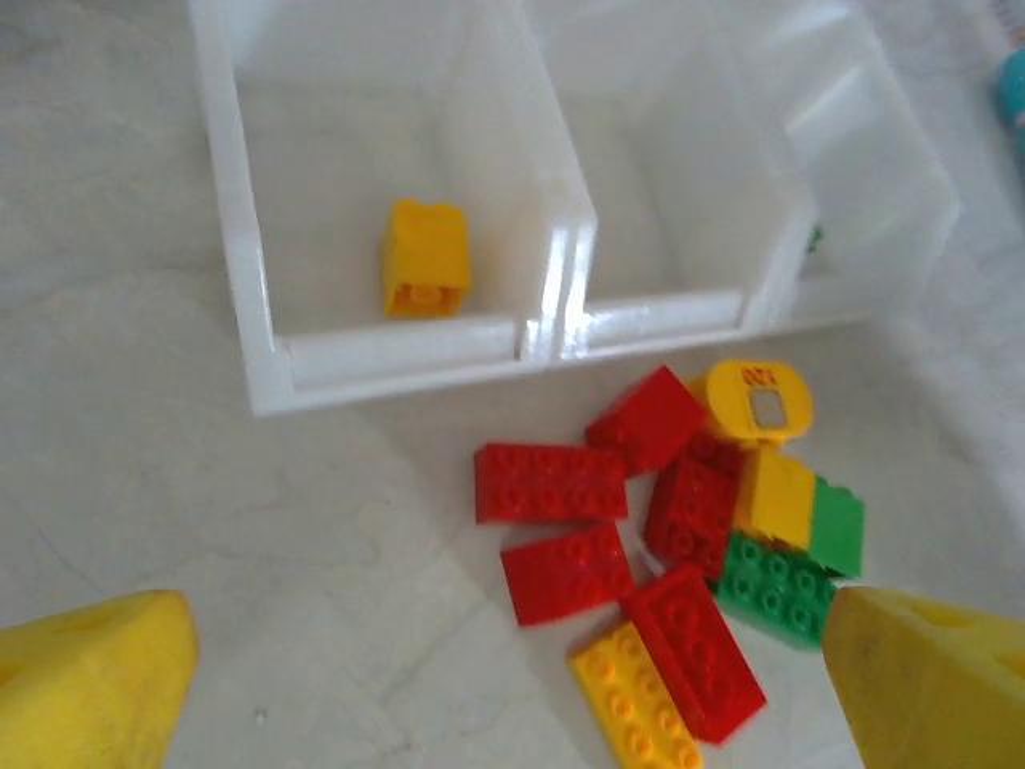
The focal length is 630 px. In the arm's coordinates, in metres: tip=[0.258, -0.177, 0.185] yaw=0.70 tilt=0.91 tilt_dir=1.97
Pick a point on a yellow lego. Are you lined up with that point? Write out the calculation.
Yellow lego: pixel (620, 681)
Where the gripper would land if lowered vertically: (348, 641)
Error right in the picture ≈ 0.108 m
Error up in the picture ≈ -0.016 m
Picture right, in the arm's axes = (cos(yaw), sin(yaw)) = (cos(0.70), sin(0.70)) = (0.765, 0.644)
Picture up, in the arm's axes = (-sin(yaw), cos(yaw)) = (-0.644, 0.765)
Move = error right * picture right + error up * picture up = 0.108 * (0.765, 0.644) + (-0.016) * (-0.644, 0.765) = (0.093, 0.057) m
New position = tip + move = (0.258, -0.177) + (0.093, 0.057) = (0.351, -0.120) m
Distance to move = sqrt(0.093^2 + 0.057^2) = 0.109 m
Lined up (within 0.02 m)? 0.109 >= 0.02, so no
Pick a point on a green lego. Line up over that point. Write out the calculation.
Green lego: pixel (777, 591)
Where the gripper would land if lowered vertically: (348, 641)
Error right in the picture ≈ 0.186 m
Error up in the picture ≈ 0.021 m
Picture right, in the arm's axes = (cos(yaw), sin(yaw)) = (cos(0.70), sin(0.70)) = (0.765, 0.644)
Picture up, in the arm's axes = (-sin(yaw), cos(yaw)) = (-0.644, 0.765)
Move = error right * picture right + error up * picture up = 0.186 * (0.765, 0.644) + 0.021 * (-0.644, 0.765) = (0.129, 0.136) m
New position = tip + move = (0.258, -0.177) + (0.129, 0.136) = (0.387, -0.041) m
Distance to move = sqrt(0.129^2 + 0.136^2) = 0.187 m
Lined up to begin with (within 0.02 m)? 0.187 >= 0.02, so no
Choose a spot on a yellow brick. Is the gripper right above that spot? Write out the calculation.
Yellow brick: pixel (777, 484)
Where the gripper would land if lowered vertically: (348, 641)
Error right in the picture ≈ 0.184 m
Error up in the picture ≈ 0.068 m
Picture right, in the arm's axes = (cos(yaw), sin(yaw)) = (cos(0.70), sin(0.70)) = (0.765, 0.644)
Picture up, in the arm's axes = (-sin(yaw), cos(yaw)) = (-0.644, 0.765)
Move = error right * picture right + error up * picture up = 0.184 * (0.765, 0.644) + 0.068 * (-0.644, 0.765) = (0.097, 0.171) m
New position = tip + move = (0.258, -0.177) + (0.097, 0.171) = (0.355, -0.006) m
Distance to move = sqrt(0.097^2 + 0.171^2) = 0.197 m
Lined up (within 0.02 m)? 0.197 >= 0.02, so no
